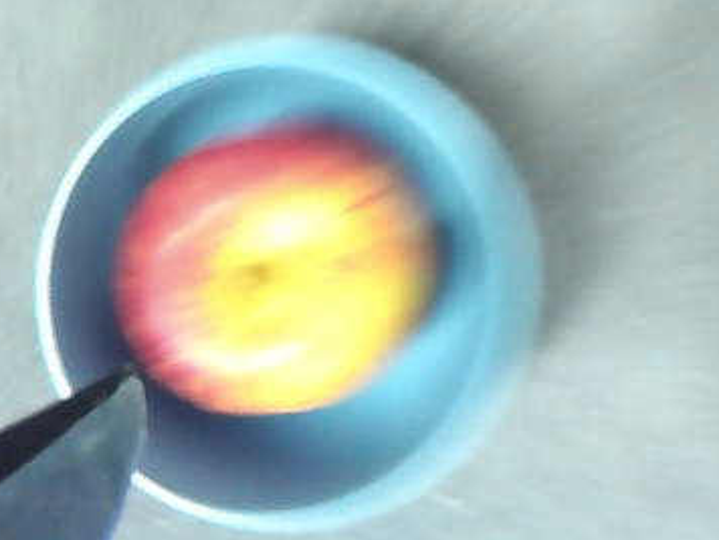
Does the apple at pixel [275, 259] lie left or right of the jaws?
left
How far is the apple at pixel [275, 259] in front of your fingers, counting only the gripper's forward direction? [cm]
about 8 cm
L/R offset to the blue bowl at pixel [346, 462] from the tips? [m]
0.03 m to the left
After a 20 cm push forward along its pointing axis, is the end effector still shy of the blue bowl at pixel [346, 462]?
no
